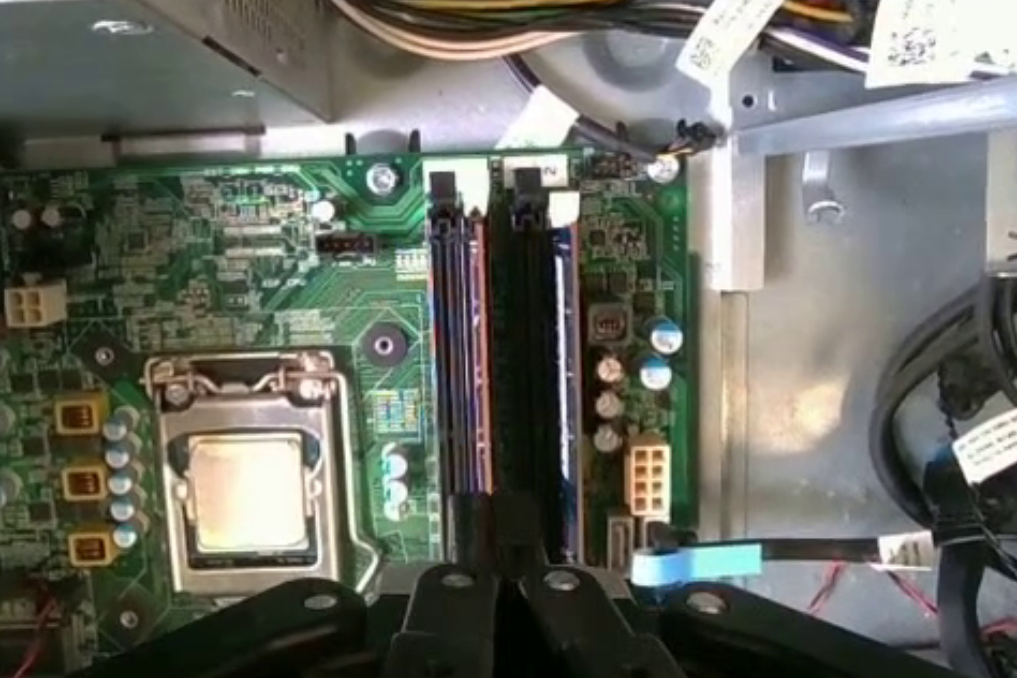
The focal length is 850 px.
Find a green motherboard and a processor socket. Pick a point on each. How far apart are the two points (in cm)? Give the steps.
Green motherboard: pixel (136, 395), depth ≈ 22.7 cm
Processor socket: pixel (256, 428), depth ≈ 22.4 cm
Gap across the image ≈ 3.4 cm
Depth gap = 22.7 - 22.4 = 0.3 cm
Straight-line distance = √(gap across the image² + depth gap²) = √(3.4² + 0.3²) = 3.4 cm
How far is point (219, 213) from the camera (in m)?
0.222
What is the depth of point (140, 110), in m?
0.173
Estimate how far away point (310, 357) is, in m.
0.222
